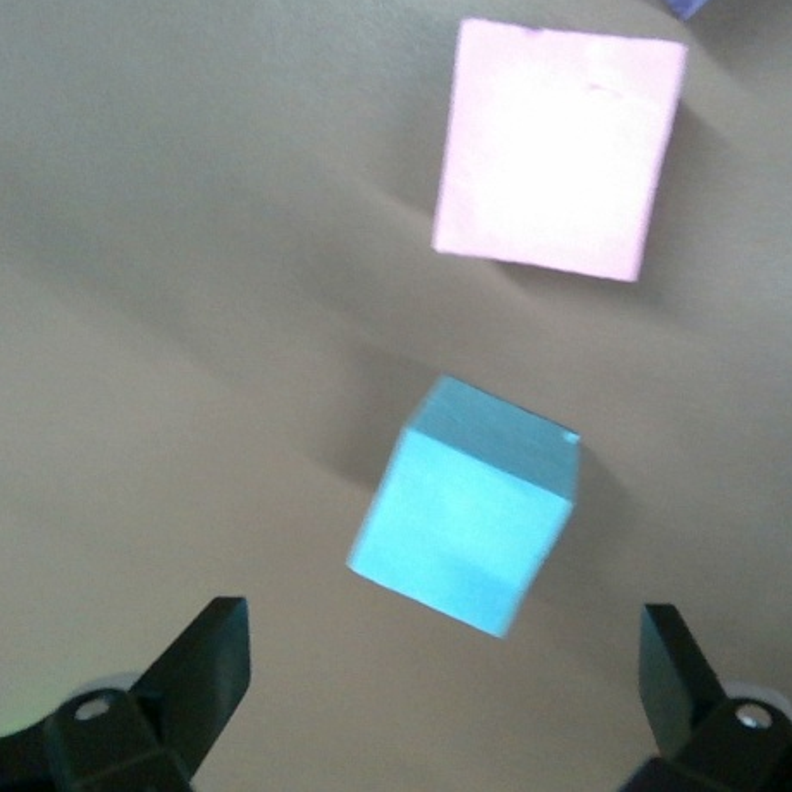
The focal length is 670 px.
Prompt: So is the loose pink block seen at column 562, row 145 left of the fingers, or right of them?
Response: Right

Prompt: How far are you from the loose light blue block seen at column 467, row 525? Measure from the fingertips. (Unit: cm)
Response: 6 cm

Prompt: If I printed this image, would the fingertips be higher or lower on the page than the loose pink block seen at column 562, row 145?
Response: Lower

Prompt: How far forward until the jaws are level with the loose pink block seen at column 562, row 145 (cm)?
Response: 3 cm

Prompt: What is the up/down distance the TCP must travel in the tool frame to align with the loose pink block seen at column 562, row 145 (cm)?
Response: Up: 13 cm

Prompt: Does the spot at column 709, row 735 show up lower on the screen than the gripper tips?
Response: Yes

